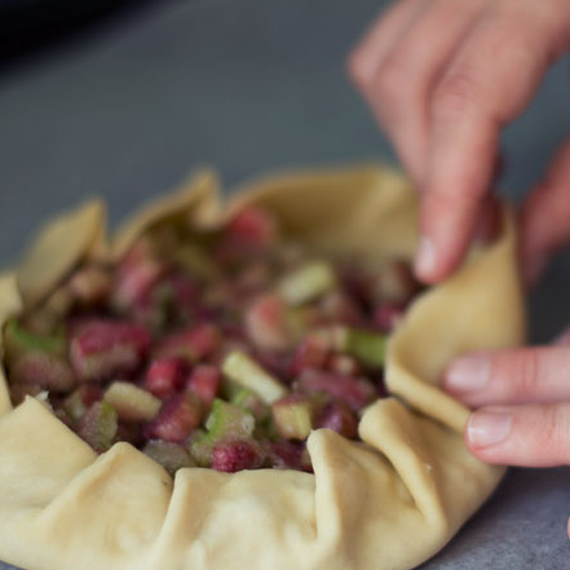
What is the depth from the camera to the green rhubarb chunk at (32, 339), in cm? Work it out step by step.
Edge pixels: (3, 338), (64, 341)
Physical size parallel to the image plane ≈ 2.0 cm
Size in the image = √((64 - 3)² + (341 - 338)²) = 61 px
Focal length ≈ 2120 px
Depth = focal length × physical size / size in the image = 2120 × 2.0 / 61 = 69.5 cm
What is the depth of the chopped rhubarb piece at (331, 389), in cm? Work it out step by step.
Edge pixels: (295, 380), (377, 398)
Physical size parallel to the image plane ≈ 2.7 cm
Size in the image = √((377 - 295)² + (398 - 380)²) = 84 px
Depth = focal length × physical size / size in the image = 2120 × 2.7 / 84 = 68.1 cm
